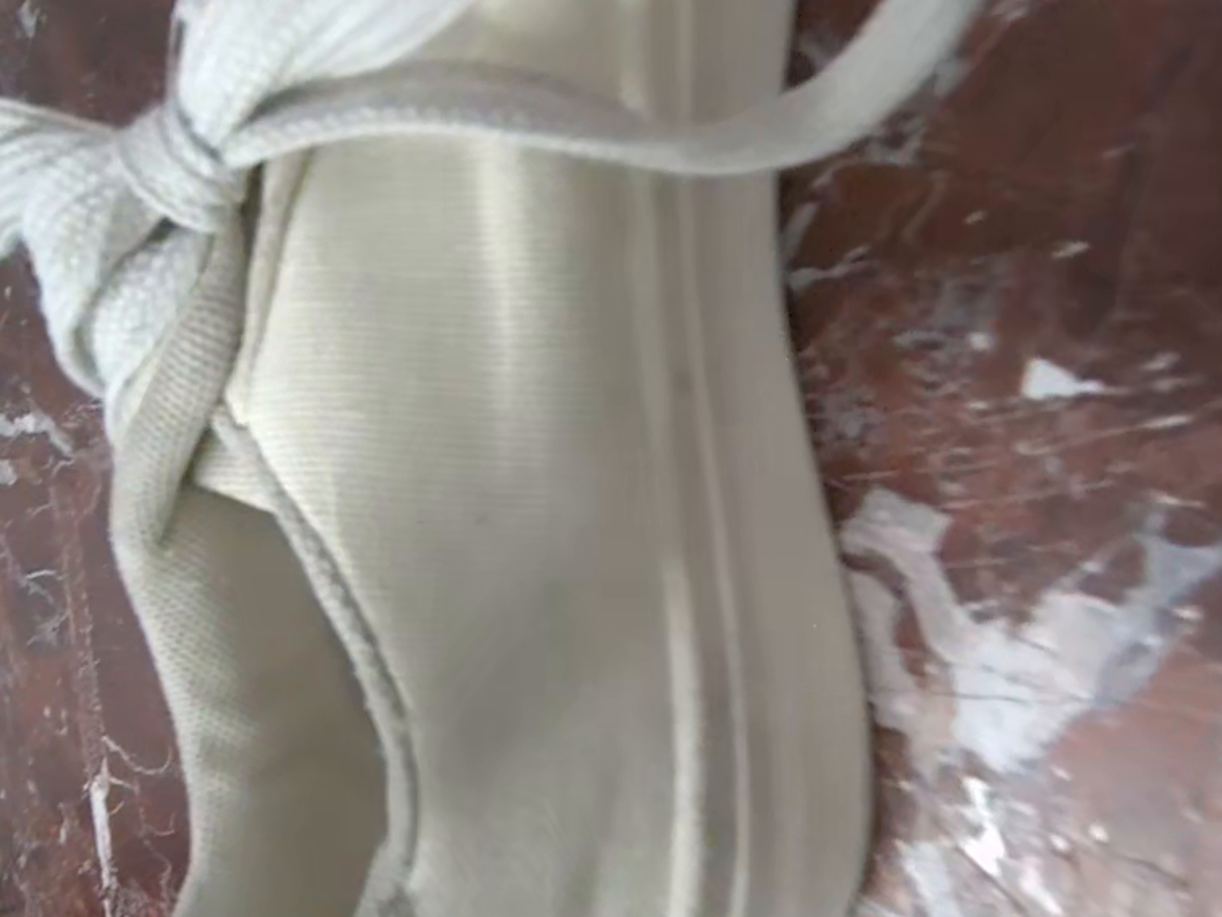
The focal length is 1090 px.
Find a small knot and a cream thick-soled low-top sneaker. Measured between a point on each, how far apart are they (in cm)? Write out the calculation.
Small knot: at (175, 169), depth ≈ 12.1 cm
Cream thick-soled low-top sneaker: at (411, 283), depth ≈ 12.0 cm
Difference across the image ≈ 2.9 cm
Depth difference = 12.1 - 12.0 = 0.1 cm
Distance = √(difference across the image² + depth difference²) = √(2.9² + 0.1²) = 2.9 cm
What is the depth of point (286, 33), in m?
0.108
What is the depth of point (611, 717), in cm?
12.9
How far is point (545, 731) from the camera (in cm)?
12.5
